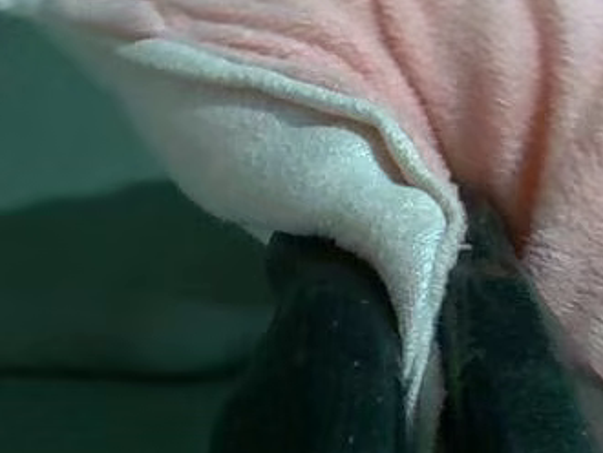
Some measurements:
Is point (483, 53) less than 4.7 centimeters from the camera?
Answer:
Nope.
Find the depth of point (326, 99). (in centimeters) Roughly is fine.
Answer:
Looks like 8 centimeters.
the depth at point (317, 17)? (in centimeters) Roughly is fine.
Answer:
Maybe 10 centimeters.
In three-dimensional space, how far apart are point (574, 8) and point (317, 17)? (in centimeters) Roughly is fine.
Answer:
Roughly 4 centimeters.
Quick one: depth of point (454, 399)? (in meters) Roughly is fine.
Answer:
Depth: 0.06 meters.
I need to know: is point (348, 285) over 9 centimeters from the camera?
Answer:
Nope.
